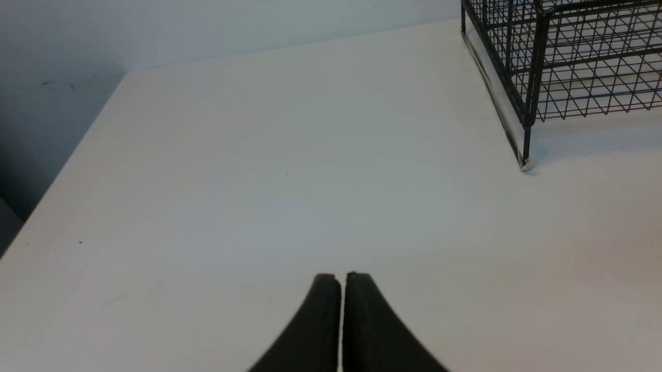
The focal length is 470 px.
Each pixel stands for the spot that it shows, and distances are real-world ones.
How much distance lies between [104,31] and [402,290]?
1.638ft

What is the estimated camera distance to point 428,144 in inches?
15.50

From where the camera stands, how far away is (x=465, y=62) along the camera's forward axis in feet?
1.59

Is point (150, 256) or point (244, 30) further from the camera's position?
point (244, 30)

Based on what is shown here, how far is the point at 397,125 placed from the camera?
1.385ft

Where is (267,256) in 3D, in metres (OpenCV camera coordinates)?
(-0.046, 0.045, 0.330)

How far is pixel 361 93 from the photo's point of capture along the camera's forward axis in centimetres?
47.5

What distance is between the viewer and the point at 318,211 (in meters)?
0.35

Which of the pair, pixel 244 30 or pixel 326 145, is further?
pixel 244 30

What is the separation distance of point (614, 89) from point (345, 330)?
1.312ft

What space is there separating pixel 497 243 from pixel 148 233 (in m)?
0.26

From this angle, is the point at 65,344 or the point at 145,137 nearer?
the point at 65,344

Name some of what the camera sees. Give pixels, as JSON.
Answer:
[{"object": "rack", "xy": [563, 57]}]

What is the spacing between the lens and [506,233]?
0.31 meters

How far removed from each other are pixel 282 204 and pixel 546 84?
10.06 inches

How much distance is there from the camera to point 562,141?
1.198ft

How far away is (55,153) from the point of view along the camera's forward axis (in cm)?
69.4

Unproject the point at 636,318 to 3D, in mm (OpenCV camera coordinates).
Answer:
(162, 67, 250)
